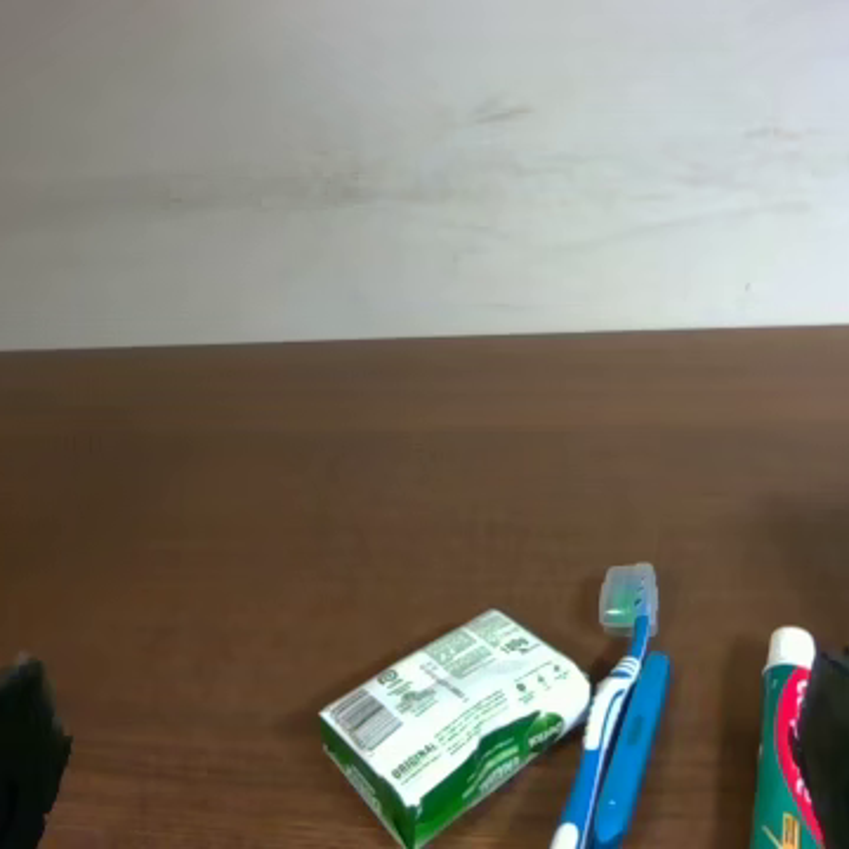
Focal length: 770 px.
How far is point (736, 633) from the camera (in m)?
0.326
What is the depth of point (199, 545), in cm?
41.6
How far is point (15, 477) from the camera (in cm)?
50.0
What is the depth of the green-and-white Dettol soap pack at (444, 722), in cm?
27.5
